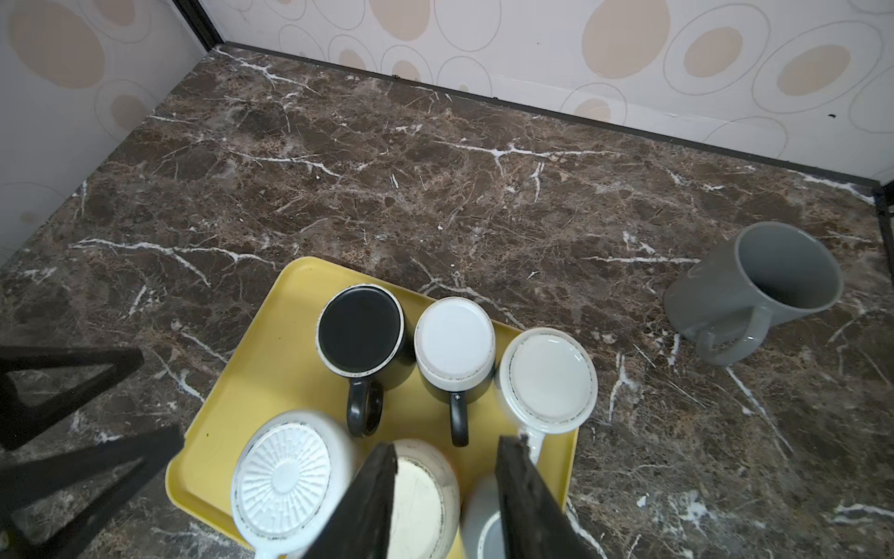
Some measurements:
The horizontal direction the handle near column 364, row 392 must move in the image to reach the mug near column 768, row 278 is right.
The handle is the target; the vertical direction the mug needs to travel in the image is down.
